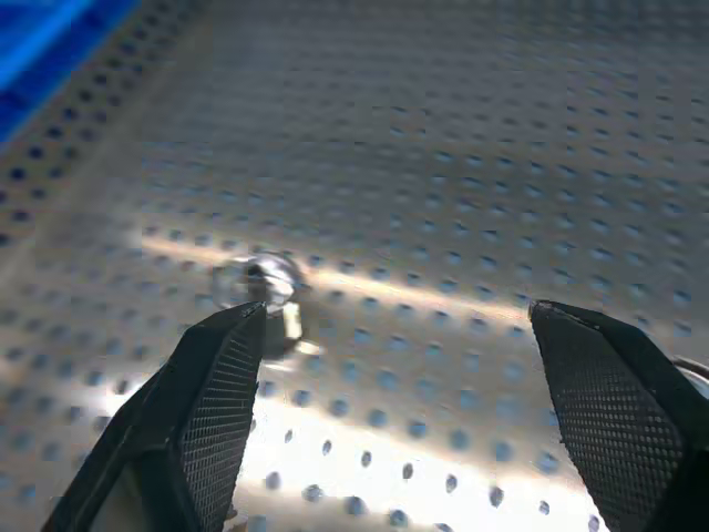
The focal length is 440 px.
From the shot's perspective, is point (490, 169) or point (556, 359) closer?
point (556, 359)

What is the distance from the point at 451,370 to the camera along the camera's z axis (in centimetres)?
22.2

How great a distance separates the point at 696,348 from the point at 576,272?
6.5 cm

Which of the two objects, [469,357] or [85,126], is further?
[85,126]

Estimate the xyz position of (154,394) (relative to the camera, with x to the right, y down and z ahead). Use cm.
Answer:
(-2.9, 2.0, 6.6)

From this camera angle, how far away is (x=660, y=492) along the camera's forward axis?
6.2 centimetres

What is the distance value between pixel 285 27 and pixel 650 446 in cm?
42.2

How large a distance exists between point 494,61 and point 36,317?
36.8cm

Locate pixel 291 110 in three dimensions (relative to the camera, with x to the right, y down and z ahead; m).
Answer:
(-0.043, -0.119, 0.337)

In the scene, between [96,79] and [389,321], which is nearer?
[389,321]

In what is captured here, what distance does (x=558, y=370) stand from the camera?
9.1 centimetres

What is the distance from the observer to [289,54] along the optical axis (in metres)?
0.374

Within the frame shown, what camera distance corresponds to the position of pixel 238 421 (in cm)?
8.2

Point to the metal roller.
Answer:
(266, 284)

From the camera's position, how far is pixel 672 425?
0.193 ft

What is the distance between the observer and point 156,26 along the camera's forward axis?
0.411 metres

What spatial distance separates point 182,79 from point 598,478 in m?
0.400

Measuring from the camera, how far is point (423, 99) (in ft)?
1.070
